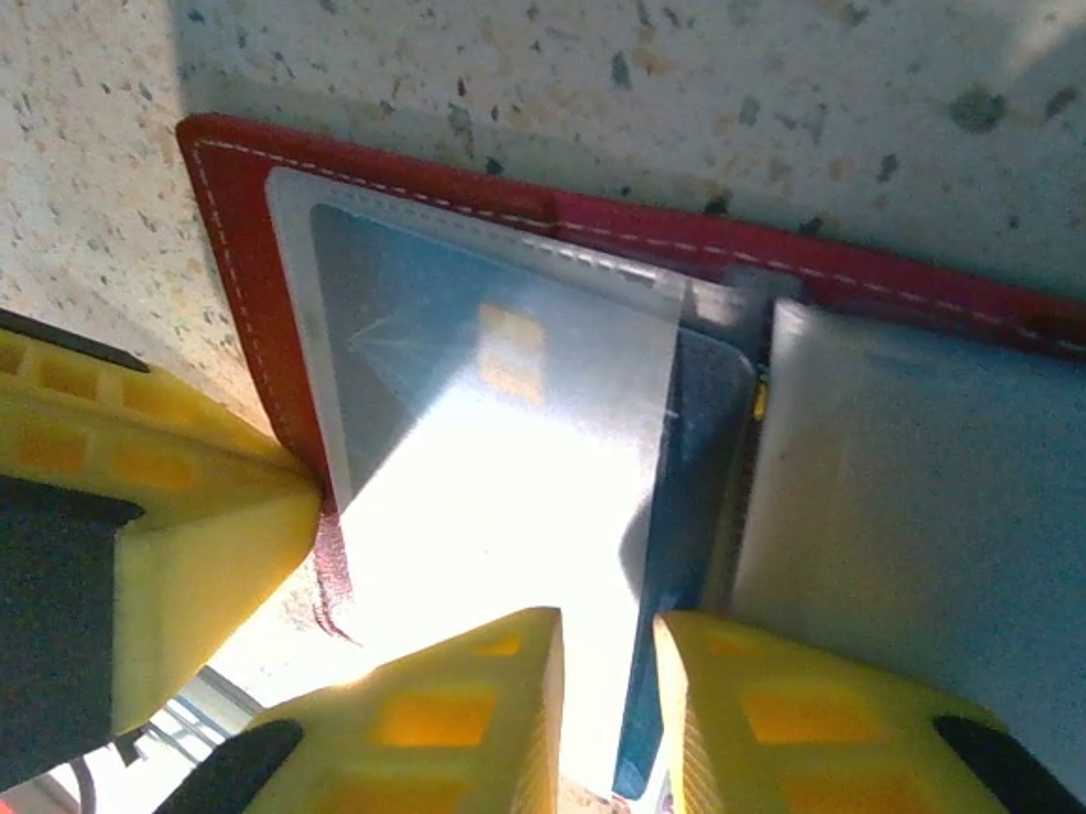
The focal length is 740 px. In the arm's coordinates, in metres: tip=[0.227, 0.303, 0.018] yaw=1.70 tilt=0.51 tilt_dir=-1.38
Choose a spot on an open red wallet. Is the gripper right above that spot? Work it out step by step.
Open red wallet: pixel (619, 242)
Going straight down, the gripper lands at: (627, 625)
Offset right in the image ≈ -0.001 m
Offset up in the image ≈ 0.052 m
Image right, in the arm's axes = (cos(yaw), sin(yaw)) = (cos(1.70), sin(1.70)) = (-0.129, 0.992)
Image up, in the arm's axes = (-sin(yaw), cos(yaw)) = (-0.992, -0.129)
Move = offset right * image right + offset up * image up = -0.001 * (-0.129, 0.992) + 0.052 * (-0.992, -0.129) = (-0.051, -0.008) m
Target = tip + move = (0.227, 0.303) + (-0.051, -0.008) = (0.176, 0.295) m
Distance to move = sqrt((-0.051)^2 + (-0.008)^2) = 0.052 m
Lined up (within 0.02 m)? 0.052 >= 0.02, so no
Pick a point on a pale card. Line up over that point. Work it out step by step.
Pale card: pixel (471, 422)
Going straight down, the gripper lands at: (627, 625)
Offset right in the image ≈ -0.022 m
Offset up in the image ≈ 0.025 m
Image right, in the arm's axes = (cos(yaw), sin(yaw)) = (cos(1.70), sin(1.70)) = (-0.129, 0.992)
Image up, in the arm's axes = (-sin(yaw), cos(yaw)) = (-0.992, -0.129)
Move = offset right * image right + offset up * image up = -0.022 * (-0.129, 0.992) + 0.025 * (-0.992, -0.129) = (-0.022, -0.025) m
Target = tip + move = (0.227, 0.303) + (-0.022, -0.025) = (0.205, 0.278) m
Distance to move = sqrt((-0.022)^2 + (-0.025)^2) = 0.033 m
Already lined up (within 0.02 m)? 0.033 >= 0.02, so no
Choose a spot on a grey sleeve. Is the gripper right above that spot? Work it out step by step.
Grey sleeve: pixel (976, 497)
Going straight down, the gripper lands at: (627, 625)
Offset right in the image ≈ 0.034 m
Offset up in the image ≈ 0.037 m
Image right, in the arm's axes = (cos(yaw), sin(yaw)) = (cos(1.70), sin(1.70)) = (-0.129, 0.992)
Image up, in the arm's axes = (-sin(yaw), cos(yaw)) = (-0.992, -0.129)
Move = offset right * image right + offset up * image up = 0.034 * (-0.129, 0.992) + 0.037 * (-0.992, -0.129) = (-0.041, 0.029) m
Target = tip + move = (0.227, 0.303) + (-0.041, 0.029) = (0.186, 0.332) m
Distance to move = sqrt((-0.041)^2 + 0.029^2) = 0.050 m
Lined up (within 0.02 m)? 0.050 >= 0.02, so no
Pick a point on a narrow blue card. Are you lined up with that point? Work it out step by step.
Narrow blue card: pixel (693, 479)
Going straight down, the gripper lands at: (627, 625)
Offset right in the image ≈ 0.008 m
Offset up in the image ≈ 0.027 m
Image right, in the arm's axes = (cos(yaw), sin(yaw)) = (cos(1.70), sin(1.70)) = (-0.129, 0.992)
Image up, in the arm's axes = (-sin(yaw), cos(yaw)) = (-0.992, -0.129)
Move = offset right * image right + offset up * image up = 0.008 * (-0.129, 0.992) + 0.027 * (-0.992, -0.129) = (-0.028, 0.004) m
Target = tip + move = (0.227, 0.303) + (-0.028, 0.004) = (0.199, 0.307) m
Distance to move = sqrt((-0.028)^2 + 0.004^2) = 0.028 m
Lined up (within 0.02 m)? 0.028 >= 0.02, so no
